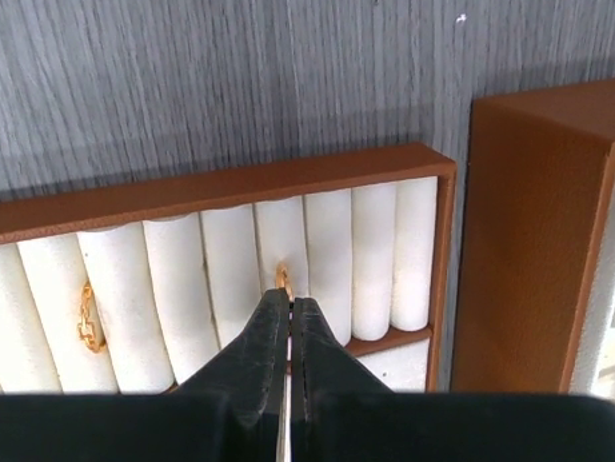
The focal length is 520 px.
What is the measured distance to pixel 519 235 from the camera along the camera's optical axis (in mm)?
160

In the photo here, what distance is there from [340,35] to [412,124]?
0.123ft

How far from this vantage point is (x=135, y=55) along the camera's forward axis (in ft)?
0.444

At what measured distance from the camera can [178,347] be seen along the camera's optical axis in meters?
0.150

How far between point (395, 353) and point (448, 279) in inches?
1.58

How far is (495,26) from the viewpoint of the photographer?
163 millimetres

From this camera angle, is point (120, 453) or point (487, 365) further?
point (487, 365)

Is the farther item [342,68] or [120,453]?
[342,68]

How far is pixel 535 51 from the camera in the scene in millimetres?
171

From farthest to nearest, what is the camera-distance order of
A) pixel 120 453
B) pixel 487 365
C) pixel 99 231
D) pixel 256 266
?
pixel 487 365 > pixel 256 266 > pixel 99 231 > pixel 120 453

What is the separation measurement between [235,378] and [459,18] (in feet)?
0.423

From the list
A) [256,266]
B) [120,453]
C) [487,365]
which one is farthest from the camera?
[487,365]

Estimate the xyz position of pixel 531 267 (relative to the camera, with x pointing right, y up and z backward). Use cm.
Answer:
(6.7, -1.1, -15.7)

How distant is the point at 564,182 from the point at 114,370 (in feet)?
0.443

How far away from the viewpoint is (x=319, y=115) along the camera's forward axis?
6.19 inches

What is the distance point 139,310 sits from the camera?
141 mm

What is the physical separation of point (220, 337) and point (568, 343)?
3.93 inches

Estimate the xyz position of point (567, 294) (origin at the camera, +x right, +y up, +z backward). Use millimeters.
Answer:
(72, -17, -144)

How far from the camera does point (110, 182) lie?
0.146 meters

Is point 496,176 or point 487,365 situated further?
point 487,365

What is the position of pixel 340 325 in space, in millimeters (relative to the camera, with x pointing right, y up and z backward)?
(11, -30, -167)

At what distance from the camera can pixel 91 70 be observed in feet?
0.438

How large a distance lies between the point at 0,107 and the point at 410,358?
0.144 m
